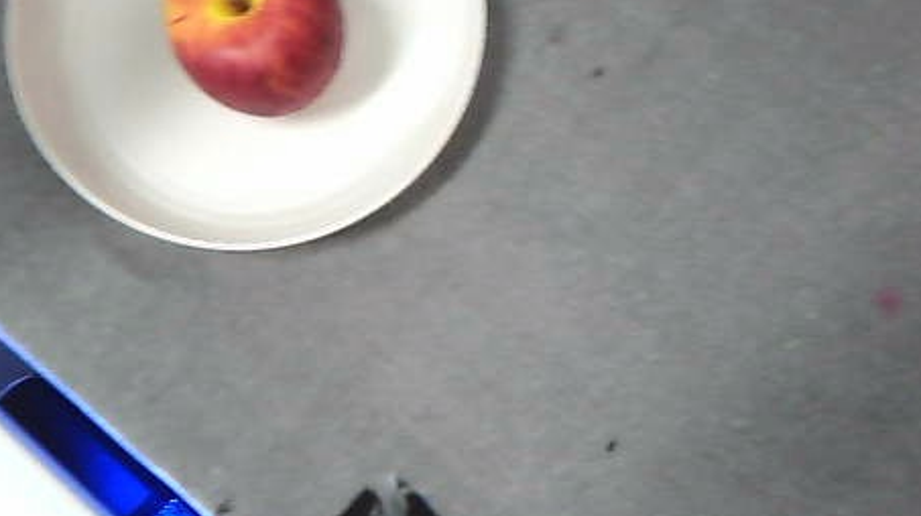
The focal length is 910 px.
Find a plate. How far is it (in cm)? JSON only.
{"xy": [204, 173], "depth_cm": 39.6}
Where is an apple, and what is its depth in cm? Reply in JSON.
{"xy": [253, 9], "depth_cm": 34.8}
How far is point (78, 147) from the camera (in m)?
0.390
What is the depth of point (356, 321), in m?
0.391
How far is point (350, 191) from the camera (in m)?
0.391
